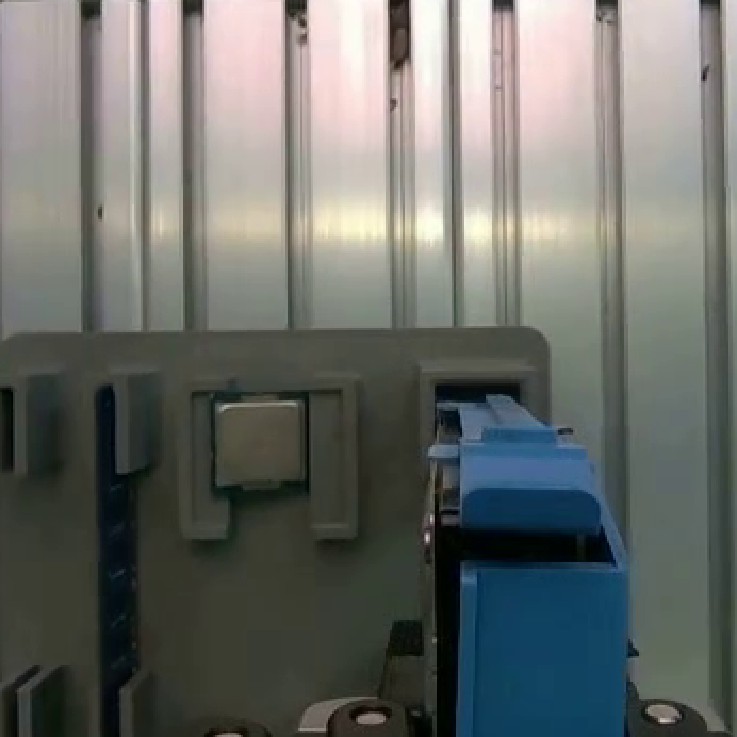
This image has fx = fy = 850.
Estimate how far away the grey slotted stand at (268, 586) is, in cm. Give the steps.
Physical span ≈ 14.7 cm
Edge pixels: (265, 334), (271, 728)
Apparent span = √((271 − 265)² + (728 − 334)²) = 394 px
Distance = focal length × physical span ÷ apparent span = 850 × 14.7 ÷ 394 = 31.7 cm
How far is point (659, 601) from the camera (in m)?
0.322
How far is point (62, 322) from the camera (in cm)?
32.4
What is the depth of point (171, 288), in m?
0.323
